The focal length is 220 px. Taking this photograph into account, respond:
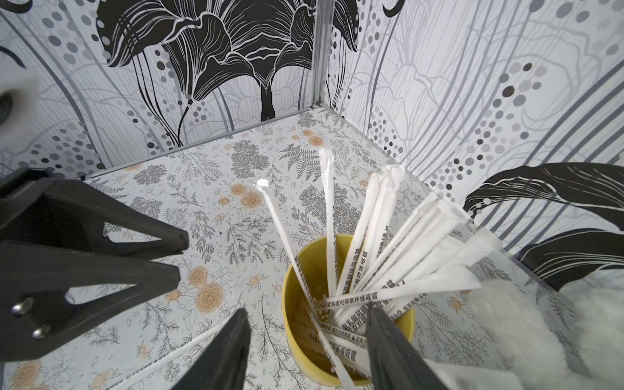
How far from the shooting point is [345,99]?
655 mm

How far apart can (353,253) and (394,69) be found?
450 mm

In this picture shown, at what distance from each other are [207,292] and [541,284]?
0.56 m

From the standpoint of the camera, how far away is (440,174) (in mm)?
493

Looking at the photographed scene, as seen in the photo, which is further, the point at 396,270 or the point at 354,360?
the point at 396,270

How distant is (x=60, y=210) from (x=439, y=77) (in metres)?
0.55

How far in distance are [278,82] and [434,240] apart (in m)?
0.62

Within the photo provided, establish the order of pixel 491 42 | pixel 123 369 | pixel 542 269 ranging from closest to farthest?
pixel 123 369 → pixel 491 42 → pixel 542 269

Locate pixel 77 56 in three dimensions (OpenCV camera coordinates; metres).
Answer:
(-0.422, -0.236, 0.397)

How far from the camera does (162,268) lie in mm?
135

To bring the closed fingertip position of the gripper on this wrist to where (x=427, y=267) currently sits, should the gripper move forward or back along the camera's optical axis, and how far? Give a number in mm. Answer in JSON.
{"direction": "forward", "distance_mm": 76}

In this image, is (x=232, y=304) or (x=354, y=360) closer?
(x=354, y=360)

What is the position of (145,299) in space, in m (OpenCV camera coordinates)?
(-0.104, 0.062, 0.139)

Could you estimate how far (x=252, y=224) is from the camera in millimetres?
411

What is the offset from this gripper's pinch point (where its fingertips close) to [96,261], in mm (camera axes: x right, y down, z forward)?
(-114, -17, 21)

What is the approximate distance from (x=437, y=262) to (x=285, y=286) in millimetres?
125

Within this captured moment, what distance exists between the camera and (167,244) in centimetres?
16.2

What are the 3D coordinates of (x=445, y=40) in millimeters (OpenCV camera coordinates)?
(250, -264, 398)

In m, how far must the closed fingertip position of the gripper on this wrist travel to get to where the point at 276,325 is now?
0.25

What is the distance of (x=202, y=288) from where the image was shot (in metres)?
0.34

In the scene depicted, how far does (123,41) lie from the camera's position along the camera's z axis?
0.42 metres

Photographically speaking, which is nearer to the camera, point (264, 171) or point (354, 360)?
point (354, 360)

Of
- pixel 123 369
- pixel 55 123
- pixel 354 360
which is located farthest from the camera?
pixel 55 123

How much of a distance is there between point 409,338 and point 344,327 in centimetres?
6.0

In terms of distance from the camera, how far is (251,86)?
0.61 metres

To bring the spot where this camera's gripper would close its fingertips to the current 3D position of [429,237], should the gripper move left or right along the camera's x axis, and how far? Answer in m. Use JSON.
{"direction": "right", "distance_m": 0.095}

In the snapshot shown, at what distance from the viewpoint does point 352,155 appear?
0.55 meters
